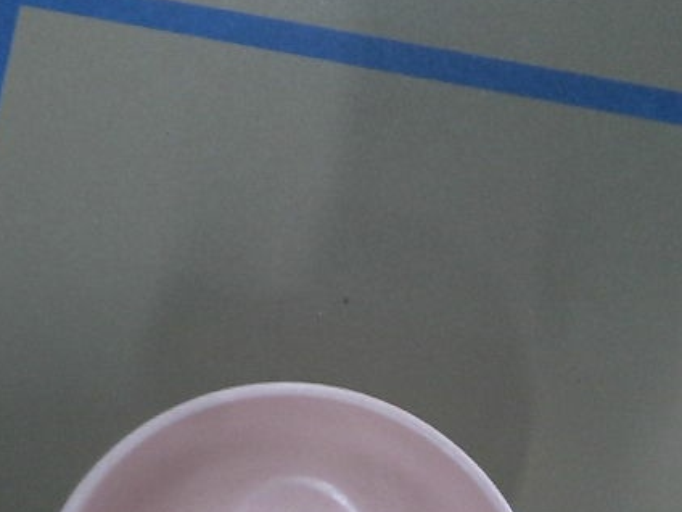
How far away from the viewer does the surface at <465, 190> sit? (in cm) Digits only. 23.7
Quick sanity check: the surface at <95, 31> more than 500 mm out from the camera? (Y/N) N
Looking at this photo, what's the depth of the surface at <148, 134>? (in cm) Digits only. 23.1
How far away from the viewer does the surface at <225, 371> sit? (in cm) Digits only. 23.0
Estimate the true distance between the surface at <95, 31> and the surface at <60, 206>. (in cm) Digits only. 5.7
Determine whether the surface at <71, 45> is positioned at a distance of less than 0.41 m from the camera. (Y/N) Y
